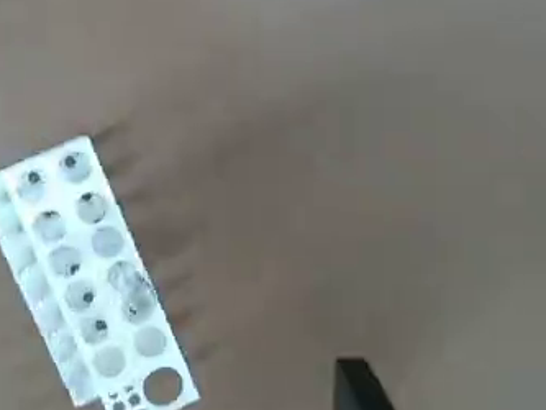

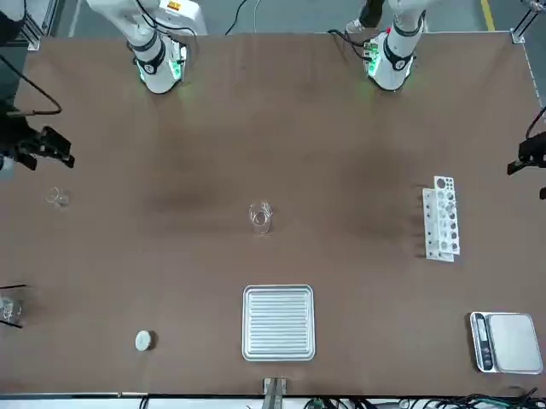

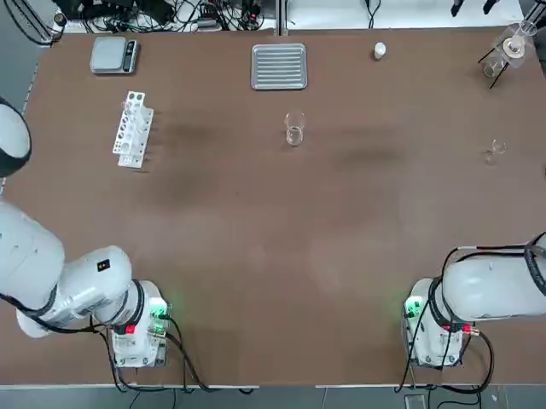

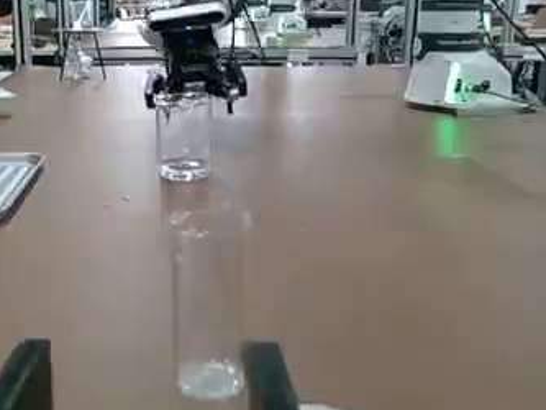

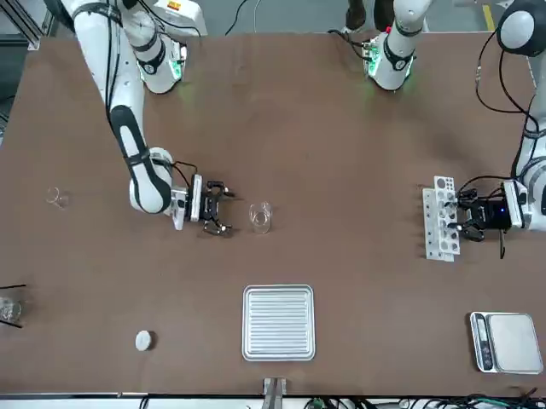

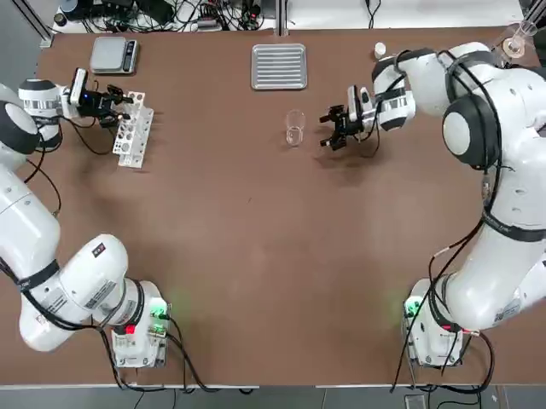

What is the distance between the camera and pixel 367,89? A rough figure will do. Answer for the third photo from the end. 150 centimetres
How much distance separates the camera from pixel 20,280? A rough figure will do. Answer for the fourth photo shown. 50 centimetres
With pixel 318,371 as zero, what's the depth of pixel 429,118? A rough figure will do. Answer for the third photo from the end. 78 centimetres
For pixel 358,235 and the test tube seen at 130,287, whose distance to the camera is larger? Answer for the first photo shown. Pixel 358,235
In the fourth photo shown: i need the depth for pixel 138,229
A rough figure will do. 62 centimetres
